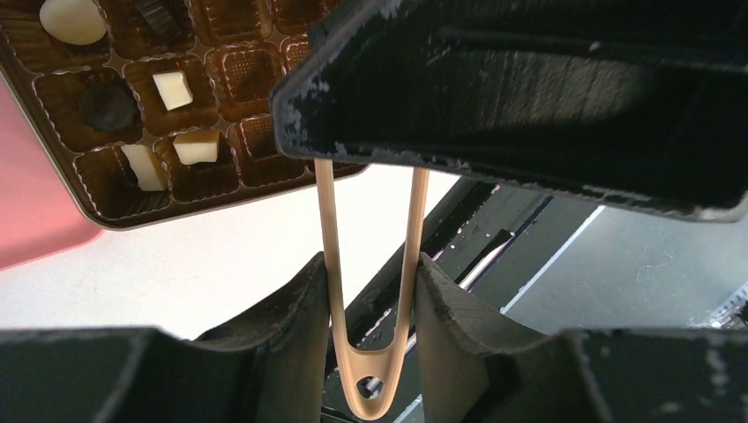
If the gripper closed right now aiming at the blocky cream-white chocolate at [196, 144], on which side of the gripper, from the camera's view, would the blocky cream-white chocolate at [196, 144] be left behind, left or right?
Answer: Left.
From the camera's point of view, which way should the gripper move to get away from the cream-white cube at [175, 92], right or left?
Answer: Right.
